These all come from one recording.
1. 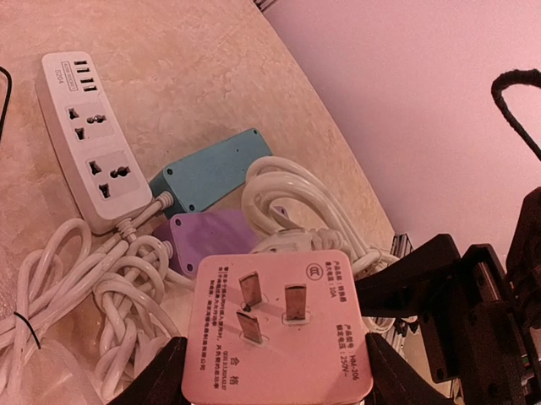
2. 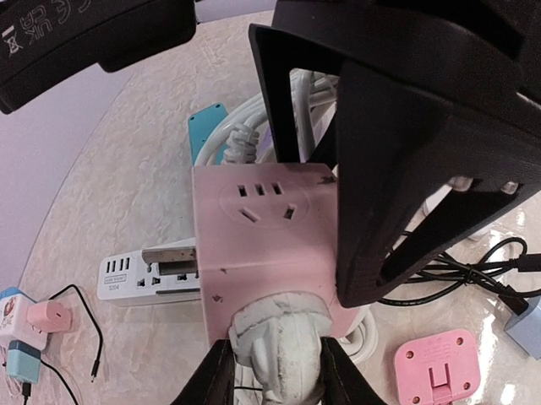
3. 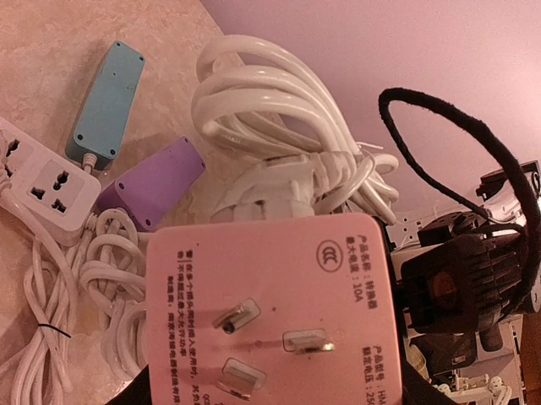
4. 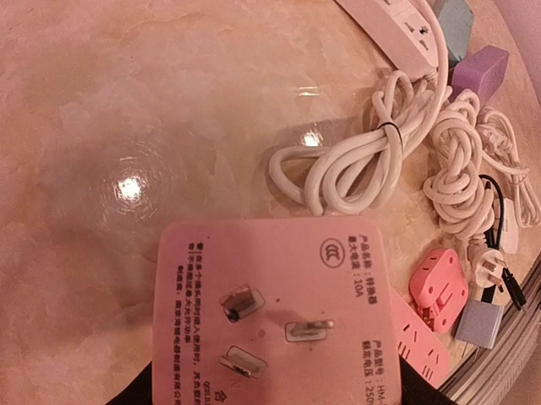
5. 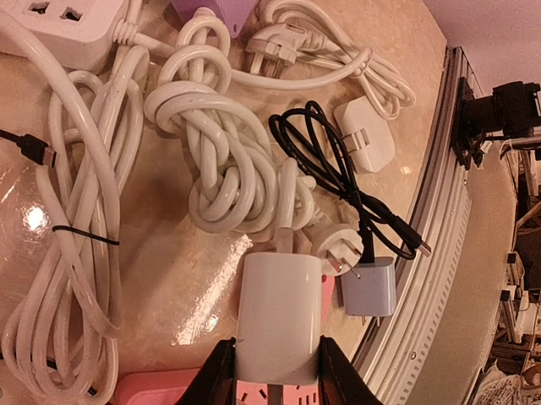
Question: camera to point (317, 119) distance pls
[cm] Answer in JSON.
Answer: {"answer_cm": 18.9}

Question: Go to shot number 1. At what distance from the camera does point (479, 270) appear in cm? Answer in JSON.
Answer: {"answer_cm": 13.1}

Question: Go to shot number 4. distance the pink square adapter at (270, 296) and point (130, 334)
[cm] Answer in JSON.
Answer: {"answer_cm": 11.8}

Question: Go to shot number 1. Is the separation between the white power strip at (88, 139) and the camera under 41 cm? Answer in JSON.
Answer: {"answer": true}

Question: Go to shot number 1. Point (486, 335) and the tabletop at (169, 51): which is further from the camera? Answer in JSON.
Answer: {"answer": "tabletop at (169, 51)"}

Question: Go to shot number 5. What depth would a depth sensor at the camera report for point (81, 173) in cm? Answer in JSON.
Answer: {"answer_cm": 11.3}

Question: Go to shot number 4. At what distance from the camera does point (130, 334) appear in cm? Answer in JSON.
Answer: {"answer_cm": 13.9}

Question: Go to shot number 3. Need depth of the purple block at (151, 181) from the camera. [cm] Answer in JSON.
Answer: {"answer_cm": 26.3}

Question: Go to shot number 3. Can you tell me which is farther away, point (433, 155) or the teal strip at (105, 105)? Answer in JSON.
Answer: {"answer": "point (433, 155)"}

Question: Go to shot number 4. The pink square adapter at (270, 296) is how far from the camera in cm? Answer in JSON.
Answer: {"answer_cm": 6.6}

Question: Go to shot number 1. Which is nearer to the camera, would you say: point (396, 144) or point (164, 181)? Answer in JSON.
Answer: {"answer": "point (164, 181)"}

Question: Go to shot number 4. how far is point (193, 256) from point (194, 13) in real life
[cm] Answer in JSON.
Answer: {"answer_cm": 17.5}

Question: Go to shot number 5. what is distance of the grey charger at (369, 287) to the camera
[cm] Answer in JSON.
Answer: {"answer_cm": 21.2}

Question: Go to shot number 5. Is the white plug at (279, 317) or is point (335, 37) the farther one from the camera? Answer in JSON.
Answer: {"answer": "point (335, 37)"}

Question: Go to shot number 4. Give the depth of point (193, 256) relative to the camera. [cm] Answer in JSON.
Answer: {"answer_cm": 6.9}

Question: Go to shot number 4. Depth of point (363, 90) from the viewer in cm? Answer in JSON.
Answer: {"answer_cm": 21.7}

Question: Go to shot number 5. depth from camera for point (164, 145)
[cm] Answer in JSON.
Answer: {"answer_cm": 16.1}

